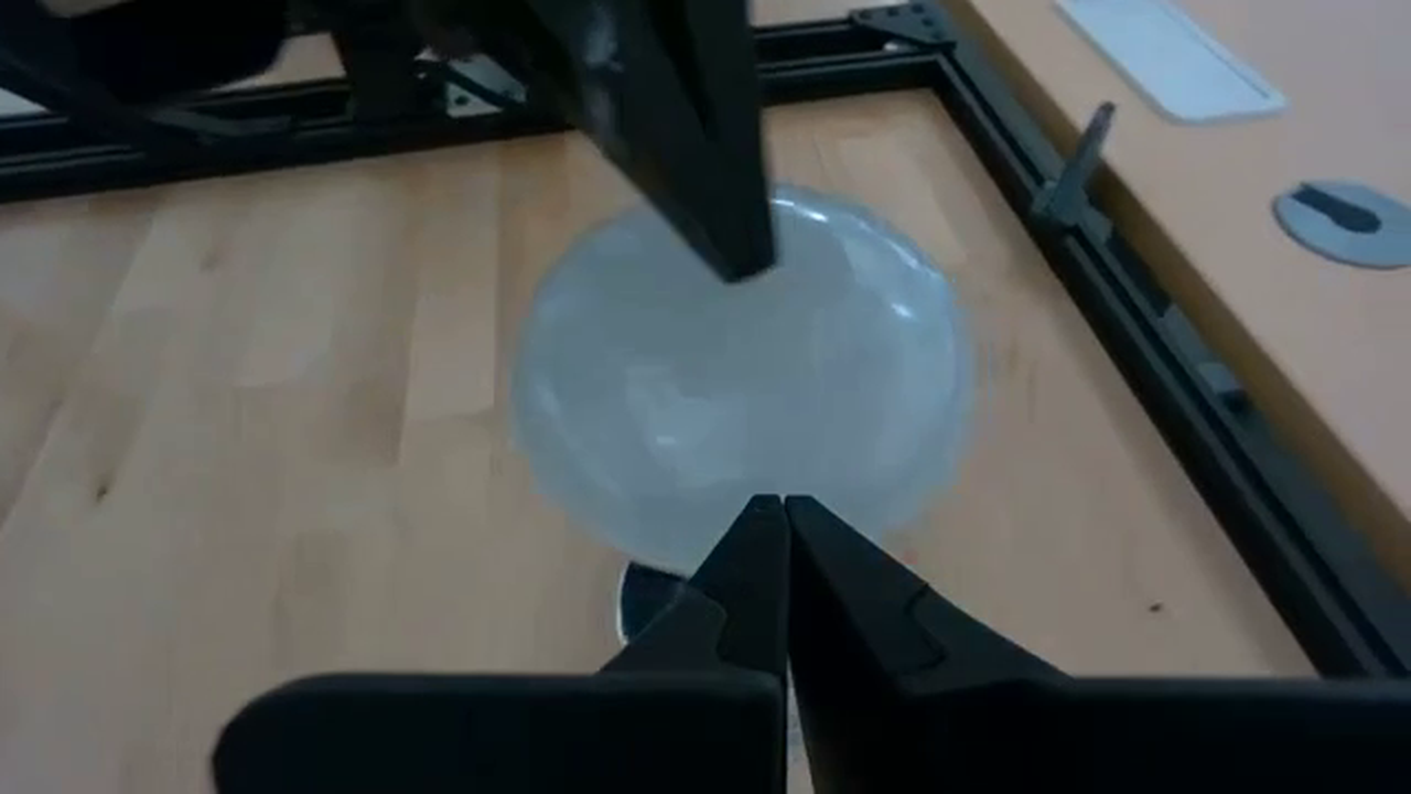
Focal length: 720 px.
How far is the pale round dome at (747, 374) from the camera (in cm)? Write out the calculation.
Real size ~ 9.8 cm
Edge pixels: (514, 418), (965, 334)
Apparent size = sqrt((965 - 514)**2 + (418 - 334)**2) = 459 px
Distance = focal length * real size / apparent size = 720 * 9.8 / 459 = 15.4 cm
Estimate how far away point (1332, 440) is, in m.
0.31
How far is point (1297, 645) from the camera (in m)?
0.26
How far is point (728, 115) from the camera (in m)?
0.14
